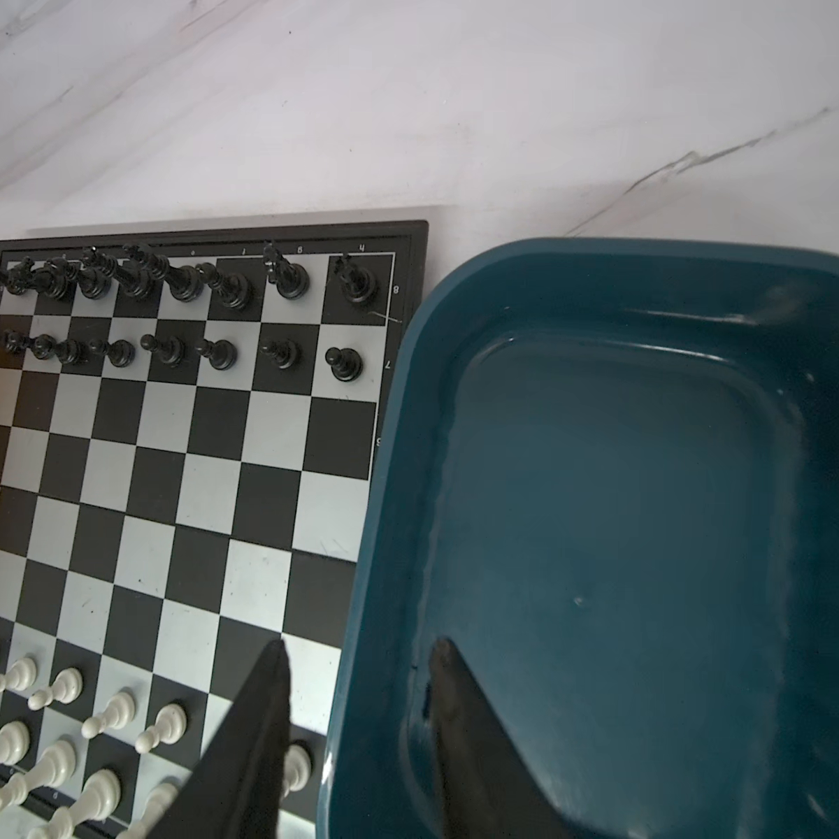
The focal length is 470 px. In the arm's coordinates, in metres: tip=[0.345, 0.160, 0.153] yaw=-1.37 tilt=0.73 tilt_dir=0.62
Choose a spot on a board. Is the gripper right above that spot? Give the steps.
Board: pixel (155, 505)
Spot straight below the gripper: (447, 565)
Offset right in the picture ≈ -0.157 m
Offset up in the picture ≈ 0.026 m
Picture right, in the arm's axes = (cos(yaw), sin(yaw)) = (cos(-1.37), sin(-1.37)) = (0.199, -0.980)
Picture up, in the arm's axes = (-sin(yaw), cos(yaw)) = (0.980, 0.199)
Move = offset right * picture right + offset up * picture up = -0.157 * (0.199, -0.980) + 0.026 * (0.980, 0.199) = (-0.006, 0.159) m
Goal = tip + move = (0.345, 0.160) + (-0.006, 0.159) = (0.339, 0.319) m
Distance to move = sqrt((-0.006)^2 + 0.159^2) = 0.159 m
Lined up (within 0.02 m)? 0.159 >= 0.02, so no
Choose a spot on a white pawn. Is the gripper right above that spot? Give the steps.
White pawn: pixel (169, 729)
Spot straight below the gripper: (447, 565)
Offset right in the picture ≈ -0.135 m
Offset up in the picture ≈ -0.076 m
Picture right, in the arm's axes = (cos(yaw), sin(yaw)) = (cos(-1.37), sin(-1.37)) = (0.199, -0.980)
Picture up, in the arm's axes = (-sin(yaw), cos(yaw)) = (0.980, 0.199)
Move = offset right * picture right + offset up * picture up = -0.135 * (0.199, -0.980) + (-0.076) * (0.980, 0.199) = (-0.101, 0.117) m
Goal = tip + move = (0.345, 0.160) + (-0.101, 0.117) = (0.244, 0.277) m
Distance to move = sqrt((-0.101)^2 + 0.117^2) = 0.155 m
Lined up (within 0.02 m)? 0.155 >= 0.02, so no
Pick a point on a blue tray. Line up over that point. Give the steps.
Blue tray: pixel (682, 511)
Spot straight below the gripper: (447, 565)
Offset right in the picture ≈ 0.098 m
Offset up in the picture ≈ 0.024 m
Picture right, in the arm's axes = (cos(yaw), sin(yaw)) = (cos(-1.37), sin(-1.37)) = (0.199, -0.980)
Picture up, in the arm's axes = (-sin(yaw), cos(yaw)) = (0.980, 0.199)
Move = offset right * picture right + offset up * picture up = 0.098 * (0.199, -0.980) + 0.024 * (0.980, 0.199) = (0.043, -0.091) m
Goal = tip + move = (0.345, 0.160) + (0.043, -0.091) = (0.388, 0.069) m
Distance to move = sqrt(0.043^2 + (-0.091)^2) = 0.101 m
Lined up to begin with (within 0.02 m)? 0.101 >= 0.02, so no
